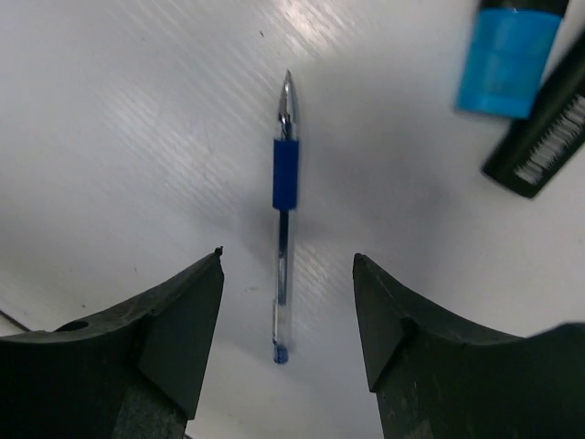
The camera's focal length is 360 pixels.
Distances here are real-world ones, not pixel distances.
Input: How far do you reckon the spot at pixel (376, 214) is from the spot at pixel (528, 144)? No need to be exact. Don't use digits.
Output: six centimetres
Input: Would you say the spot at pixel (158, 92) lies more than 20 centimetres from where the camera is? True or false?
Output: false
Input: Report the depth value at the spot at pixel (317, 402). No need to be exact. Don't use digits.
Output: twenty centimetres
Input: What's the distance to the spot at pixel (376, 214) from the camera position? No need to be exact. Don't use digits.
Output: sixteen centimetres
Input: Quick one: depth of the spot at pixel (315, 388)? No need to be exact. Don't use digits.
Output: nineteen centimetres
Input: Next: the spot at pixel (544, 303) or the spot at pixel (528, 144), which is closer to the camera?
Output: the spot at pixel (528, 144)
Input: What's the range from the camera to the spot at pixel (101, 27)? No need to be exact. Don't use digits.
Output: fourteen centimetres
